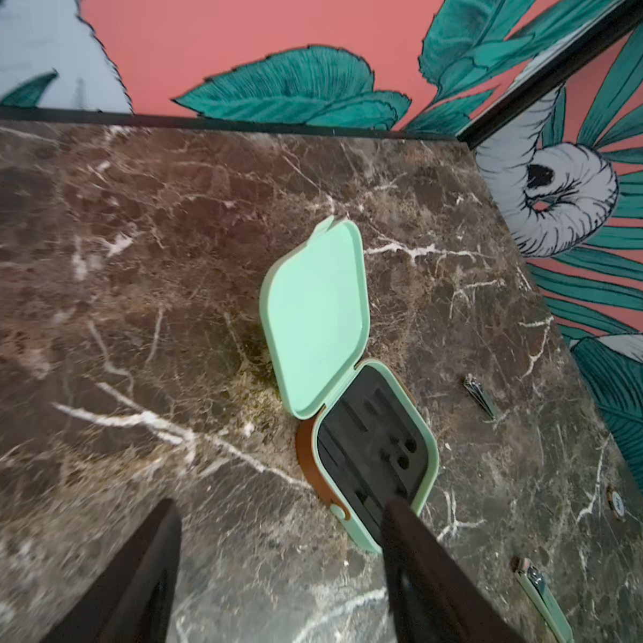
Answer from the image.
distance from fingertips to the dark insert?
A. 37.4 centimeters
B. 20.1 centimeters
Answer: B
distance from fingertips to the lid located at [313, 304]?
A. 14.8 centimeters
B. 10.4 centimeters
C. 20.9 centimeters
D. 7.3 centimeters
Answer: A
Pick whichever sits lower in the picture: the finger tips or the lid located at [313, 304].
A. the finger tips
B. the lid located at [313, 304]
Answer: A
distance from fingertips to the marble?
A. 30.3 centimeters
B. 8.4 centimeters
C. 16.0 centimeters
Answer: C
